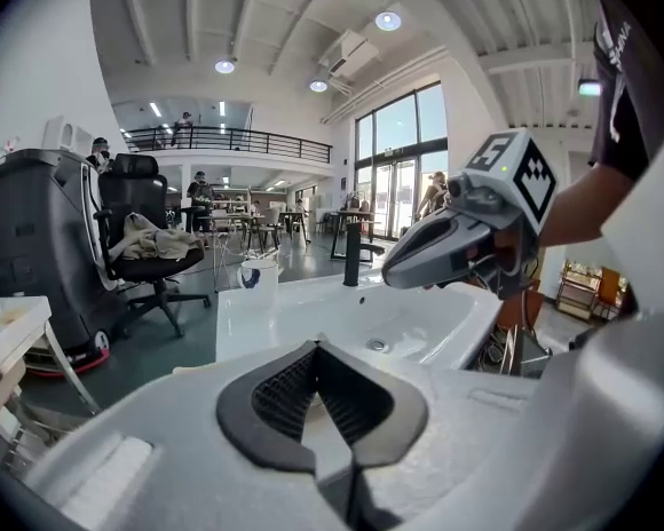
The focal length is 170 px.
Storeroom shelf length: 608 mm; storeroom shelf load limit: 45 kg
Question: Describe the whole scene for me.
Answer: A hand-held gripper with dark jaws is in the foreground, facing a white basin with a black tap, while a second grey gripper with patterned markers is held on the right. Behind them is a large, bright room with tall windows, tables, an office chair with cloth on it, and a railed upper level. A few people can be seen in the background.

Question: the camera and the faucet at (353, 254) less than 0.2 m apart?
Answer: no

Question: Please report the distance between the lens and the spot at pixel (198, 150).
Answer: roughly 3.65 m

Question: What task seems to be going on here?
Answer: Someone seems to be using hand-held grippers to do something at a white sink.

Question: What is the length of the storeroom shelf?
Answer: The storeroom shelf is 608 mm long.

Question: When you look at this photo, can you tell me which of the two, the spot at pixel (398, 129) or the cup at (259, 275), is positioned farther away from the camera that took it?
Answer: the spot at pixel (398, 129)

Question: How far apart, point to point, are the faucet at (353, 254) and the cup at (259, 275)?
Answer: roughly 0.26 m

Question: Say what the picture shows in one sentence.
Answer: The picture shows two grippers near a white basin in a spacious, high-ceilinged room with tall windows and people in the background.

